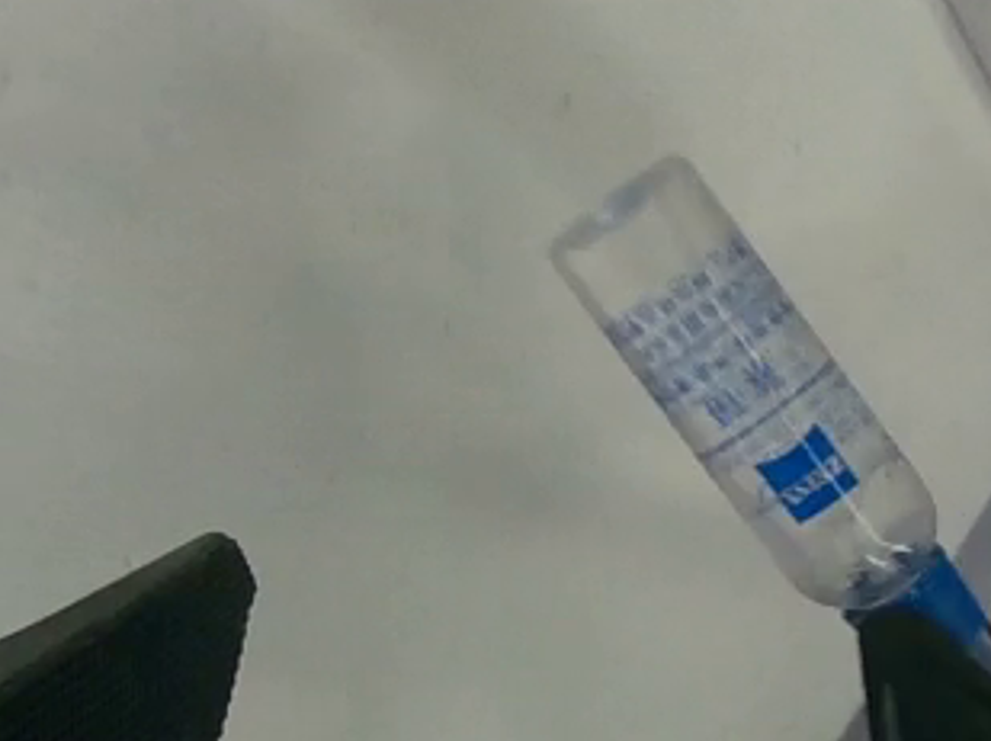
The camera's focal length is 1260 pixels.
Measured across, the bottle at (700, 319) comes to 3.0 cm.
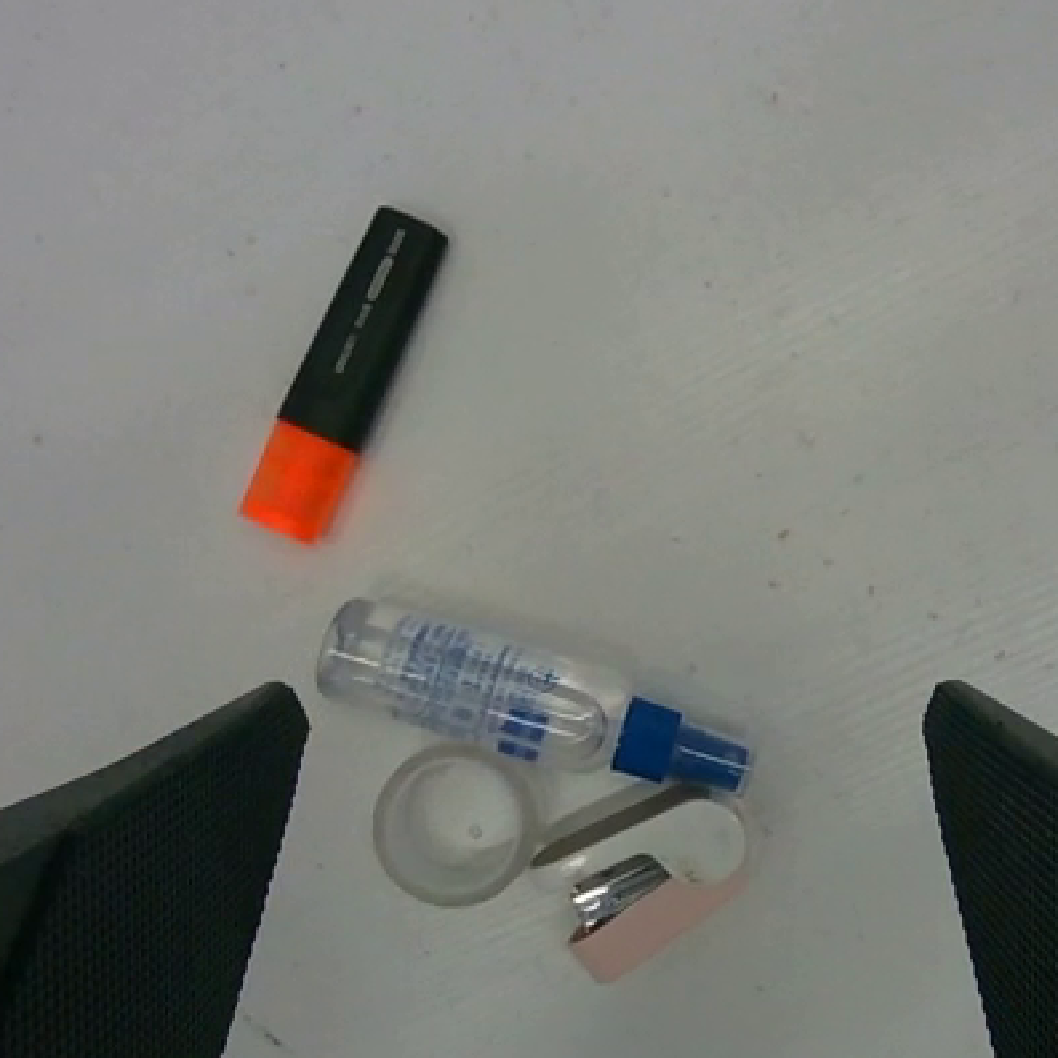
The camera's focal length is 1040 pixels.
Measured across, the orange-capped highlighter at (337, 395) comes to 2.5 cm.
